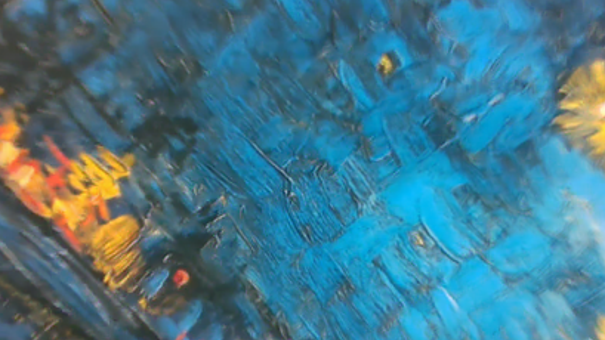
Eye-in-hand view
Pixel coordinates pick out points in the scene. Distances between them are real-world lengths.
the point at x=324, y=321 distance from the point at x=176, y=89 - 5.5 inches
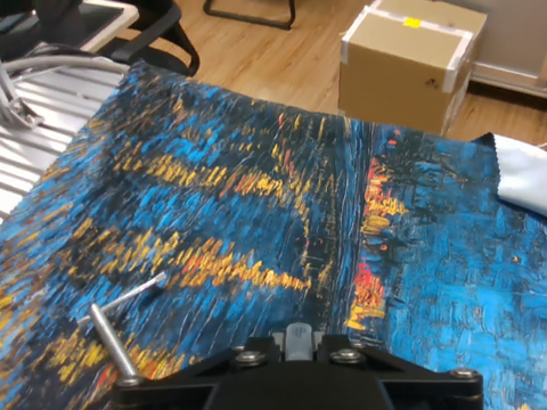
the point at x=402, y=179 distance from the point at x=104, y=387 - 17.1 inches
